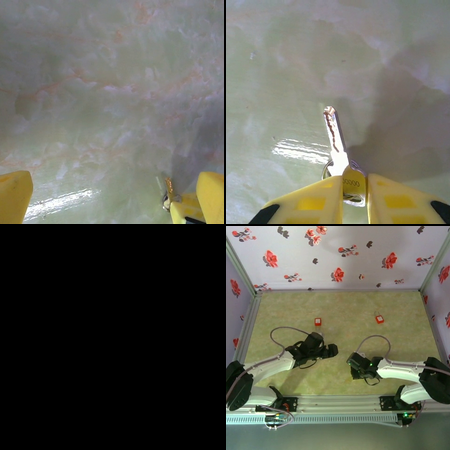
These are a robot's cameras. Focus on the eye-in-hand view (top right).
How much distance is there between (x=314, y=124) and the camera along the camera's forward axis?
0.324 ft

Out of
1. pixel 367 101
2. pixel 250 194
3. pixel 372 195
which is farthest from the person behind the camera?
pixel 250 194

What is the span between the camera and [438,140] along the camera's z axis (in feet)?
0.273

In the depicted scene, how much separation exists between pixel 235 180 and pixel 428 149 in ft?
0.382

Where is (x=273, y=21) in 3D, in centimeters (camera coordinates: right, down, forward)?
(-3.4, -4.7, 9.7)

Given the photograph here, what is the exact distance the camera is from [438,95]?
0.081 metres

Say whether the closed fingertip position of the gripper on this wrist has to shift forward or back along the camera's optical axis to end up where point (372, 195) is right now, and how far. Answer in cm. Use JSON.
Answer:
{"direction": "back", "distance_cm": 2.3}

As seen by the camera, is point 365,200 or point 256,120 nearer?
point 365,200

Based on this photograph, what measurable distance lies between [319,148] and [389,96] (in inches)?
1.83

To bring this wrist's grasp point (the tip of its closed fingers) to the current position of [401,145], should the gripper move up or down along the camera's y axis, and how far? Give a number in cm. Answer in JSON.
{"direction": "up", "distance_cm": 2.0}

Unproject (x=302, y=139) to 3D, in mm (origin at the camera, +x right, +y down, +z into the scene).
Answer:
(-19, 15, 102)

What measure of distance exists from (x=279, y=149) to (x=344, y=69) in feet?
0.191

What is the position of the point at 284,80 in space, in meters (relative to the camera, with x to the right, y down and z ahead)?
(-0.029, -0.017, 0.100)

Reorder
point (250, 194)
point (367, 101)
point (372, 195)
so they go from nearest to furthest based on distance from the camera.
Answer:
point (372, 195) < point (367, 101) < point (250, 194)

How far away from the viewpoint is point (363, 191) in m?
0.085

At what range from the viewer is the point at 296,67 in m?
0.097

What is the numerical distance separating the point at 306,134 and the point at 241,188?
0.194 ft

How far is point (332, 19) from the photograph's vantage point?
0.089 m

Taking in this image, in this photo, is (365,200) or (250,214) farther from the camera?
(250,214)

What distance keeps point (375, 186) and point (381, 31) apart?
0.070 m

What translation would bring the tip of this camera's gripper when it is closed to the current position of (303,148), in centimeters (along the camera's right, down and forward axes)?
(-2.8, -1.6, 1.0)

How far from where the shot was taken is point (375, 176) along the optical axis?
0.085 metres

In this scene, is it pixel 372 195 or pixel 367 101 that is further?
pixel 367 101

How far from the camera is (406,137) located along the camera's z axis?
0.087 m

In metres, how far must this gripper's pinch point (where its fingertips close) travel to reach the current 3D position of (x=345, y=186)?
0.008

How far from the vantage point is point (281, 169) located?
0.355ft
